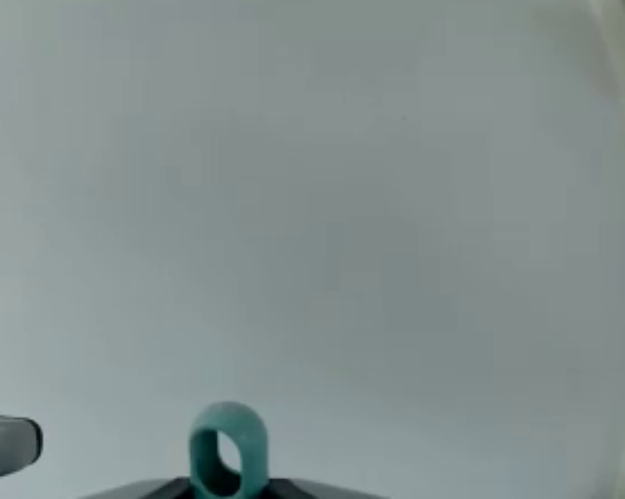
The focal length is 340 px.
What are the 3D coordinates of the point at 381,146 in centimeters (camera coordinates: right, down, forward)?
(5.3, -7.7, 25.9)

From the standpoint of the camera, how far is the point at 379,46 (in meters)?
0.268

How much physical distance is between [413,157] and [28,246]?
335 mm

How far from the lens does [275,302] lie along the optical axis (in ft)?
0.807

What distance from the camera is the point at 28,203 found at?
248mm

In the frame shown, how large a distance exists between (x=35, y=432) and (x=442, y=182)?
0.298 meters

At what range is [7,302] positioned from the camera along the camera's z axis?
9.36 inches

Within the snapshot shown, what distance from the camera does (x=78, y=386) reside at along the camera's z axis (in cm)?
23.3

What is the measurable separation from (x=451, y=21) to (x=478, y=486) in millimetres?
383

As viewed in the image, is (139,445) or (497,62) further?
(497,62)

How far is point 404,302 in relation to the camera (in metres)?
0.249

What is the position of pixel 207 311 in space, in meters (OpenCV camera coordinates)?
(-0.078, 0.046, 0.244)

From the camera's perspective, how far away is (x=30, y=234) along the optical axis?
0.245 m

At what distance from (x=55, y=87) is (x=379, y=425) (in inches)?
16.33

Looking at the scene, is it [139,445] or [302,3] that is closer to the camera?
[139,445]

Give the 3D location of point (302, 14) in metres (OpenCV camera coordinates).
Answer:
(-0.002, -0.199, 0.269)

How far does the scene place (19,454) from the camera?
0.094 meters

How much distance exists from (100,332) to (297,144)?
0.219 meters

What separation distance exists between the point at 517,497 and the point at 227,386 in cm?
26.8

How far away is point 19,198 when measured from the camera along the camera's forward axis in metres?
0.248
